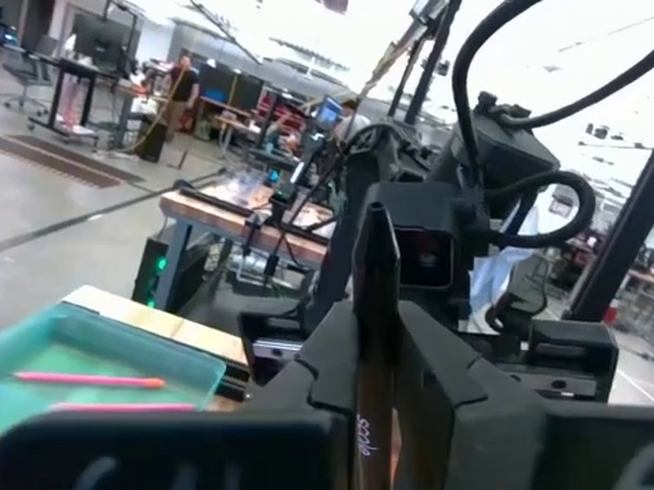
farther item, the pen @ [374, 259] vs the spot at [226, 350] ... The spot at [226, 350].
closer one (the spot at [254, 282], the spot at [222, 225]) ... The spot at [222, 225].
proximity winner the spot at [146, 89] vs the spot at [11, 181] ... The spot at [11, 181].
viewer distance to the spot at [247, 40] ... 4.90 meters.
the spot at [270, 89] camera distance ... 4.96 meters.
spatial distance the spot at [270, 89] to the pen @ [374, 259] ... 5.21 meters.
